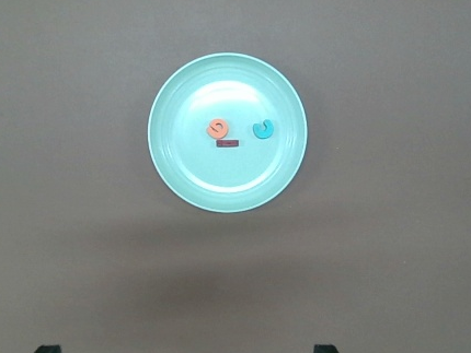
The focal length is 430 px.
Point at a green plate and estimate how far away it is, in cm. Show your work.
Pixel: (238, 90)
Endpoints: (148, 133), (306, 133)
Size in pixels = 306 - 148 = 158 px
Physical size ≈ 19.6 cm
Depth = focal length · physical size / size in pixels = 430 · 19.6 / 158 = 53.3 cm
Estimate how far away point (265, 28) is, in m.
0.531
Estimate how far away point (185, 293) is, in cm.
58.7
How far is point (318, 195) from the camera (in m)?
0.565
